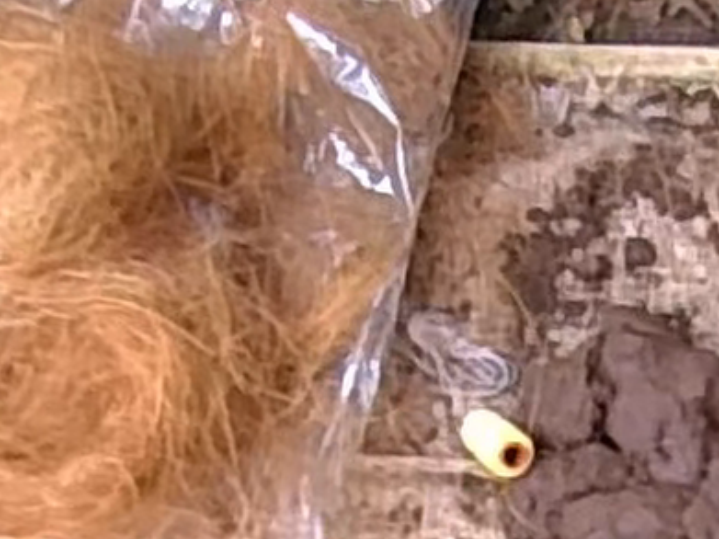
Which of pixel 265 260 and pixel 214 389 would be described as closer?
pixel 214 389

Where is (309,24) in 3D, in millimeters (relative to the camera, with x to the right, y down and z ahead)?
(-26, -135, 781)

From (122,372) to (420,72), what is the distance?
235 millimetres

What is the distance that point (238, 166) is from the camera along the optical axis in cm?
73.3

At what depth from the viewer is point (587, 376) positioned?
0.723 metres

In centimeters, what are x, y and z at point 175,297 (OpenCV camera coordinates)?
(-8.3, 1.3, 67.2)

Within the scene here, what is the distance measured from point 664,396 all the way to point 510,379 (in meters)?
0.098

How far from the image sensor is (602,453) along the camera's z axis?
0.711 meters

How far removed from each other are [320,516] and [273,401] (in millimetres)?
63

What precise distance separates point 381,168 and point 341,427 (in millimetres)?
146

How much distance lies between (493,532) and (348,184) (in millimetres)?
204

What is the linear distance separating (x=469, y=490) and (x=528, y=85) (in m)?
0.260

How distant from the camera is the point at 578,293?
796mm

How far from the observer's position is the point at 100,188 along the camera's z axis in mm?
666

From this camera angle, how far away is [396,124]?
770 millimetres

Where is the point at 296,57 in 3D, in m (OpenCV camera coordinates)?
(-0.033, -0.116, 0.777)

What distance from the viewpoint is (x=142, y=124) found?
676 mm

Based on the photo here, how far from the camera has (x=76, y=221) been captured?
66.7 centimetres

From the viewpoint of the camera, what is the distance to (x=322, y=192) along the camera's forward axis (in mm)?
771
